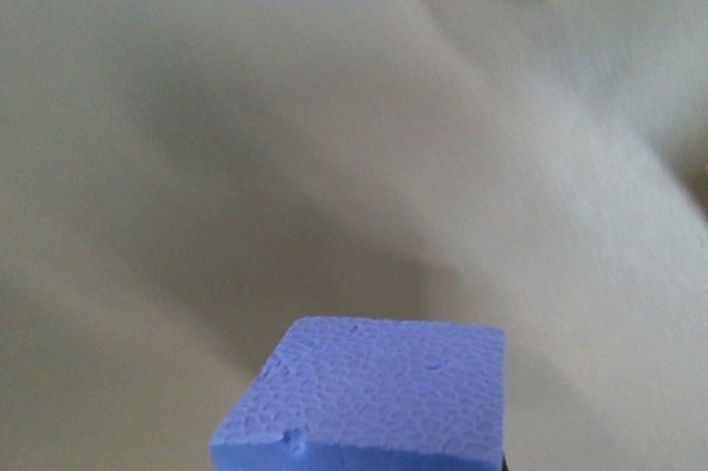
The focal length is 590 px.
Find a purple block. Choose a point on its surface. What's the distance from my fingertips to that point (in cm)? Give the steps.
Where the fingertips would meet: pixel (382, 468), depth: about 16.4 cm
Purple block: pixel (359, 453), depth: about 10.6 cm
Ahead = object depth - fingertip depth = 10.6 - 16.4 = -5.8 cm
Right of the fingertips: about 0.0 cm
Down from the fingertips: about -2.4 cm
Straight-line distance = sqrt(ahead^2 + right^2 + down^2) = sqrt((-5.8)^2 + 0.0^2 + (-2.4)^2) = 6.3 cm
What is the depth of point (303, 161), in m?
0.206
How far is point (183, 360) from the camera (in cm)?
23.0
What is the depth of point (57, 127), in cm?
21.0
